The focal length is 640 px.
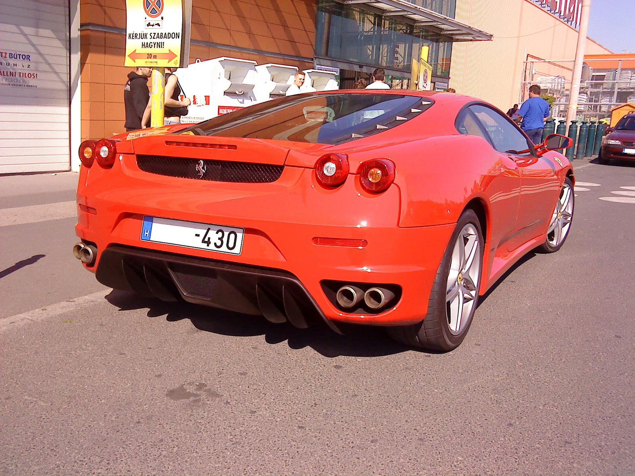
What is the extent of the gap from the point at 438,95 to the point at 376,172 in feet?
4.73

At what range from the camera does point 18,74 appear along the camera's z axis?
10555 mm

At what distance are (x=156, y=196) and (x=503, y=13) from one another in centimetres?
4022

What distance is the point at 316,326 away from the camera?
361 centimetres

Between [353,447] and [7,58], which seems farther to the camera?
[7,58]

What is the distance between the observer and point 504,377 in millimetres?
3006

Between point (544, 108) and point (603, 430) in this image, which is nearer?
point (603, 430)

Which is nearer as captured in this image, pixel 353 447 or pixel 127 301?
pixel 353 447

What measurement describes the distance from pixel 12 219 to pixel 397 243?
16.9ft

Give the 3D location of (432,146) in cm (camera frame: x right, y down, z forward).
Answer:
(55, -44, 307)

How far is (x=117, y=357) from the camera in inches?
120

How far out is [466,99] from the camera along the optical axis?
3988 millimetres

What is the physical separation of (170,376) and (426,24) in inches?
817

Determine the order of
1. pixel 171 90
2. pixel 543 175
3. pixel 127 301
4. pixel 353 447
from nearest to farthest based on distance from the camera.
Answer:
pixel 353 447, pixel 127 301, pixel 543 175, pixel 171 90

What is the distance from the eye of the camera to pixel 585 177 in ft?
47.5

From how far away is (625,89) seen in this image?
28812mm

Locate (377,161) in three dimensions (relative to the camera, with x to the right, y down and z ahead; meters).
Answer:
(0.25, -0.32, 2.68)

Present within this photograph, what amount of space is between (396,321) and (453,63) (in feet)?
105

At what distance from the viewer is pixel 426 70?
44.2 ft

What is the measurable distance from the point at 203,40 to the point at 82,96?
315 centimetres

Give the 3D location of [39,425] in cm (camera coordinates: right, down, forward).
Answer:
(-104, 70, 238)

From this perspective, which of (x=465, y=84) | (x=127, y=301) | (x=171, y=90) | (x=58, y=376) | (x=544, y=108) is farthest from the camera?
(x=465, y=84)

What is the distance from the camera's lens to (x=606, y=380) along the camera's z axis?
3029mm
